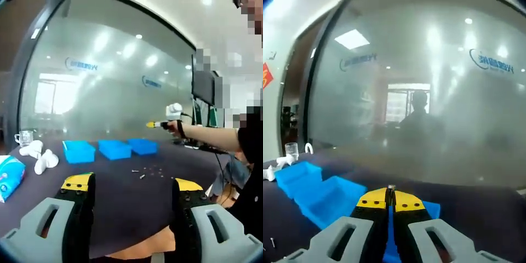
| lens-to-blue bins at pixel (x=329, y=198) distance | 25.3 centimetres |
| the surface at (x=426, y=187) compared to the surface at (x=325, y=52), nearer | the surface at (x=426, y=187) |
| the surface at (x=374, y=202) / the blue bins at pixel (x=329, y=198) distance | 27.9 centimetres |
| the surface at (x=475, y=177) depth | 36.1 centimetres |
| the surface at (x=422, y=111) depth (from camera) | 41.4 centimetres |
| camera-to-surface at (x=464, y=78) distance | 34.9 centimetres |
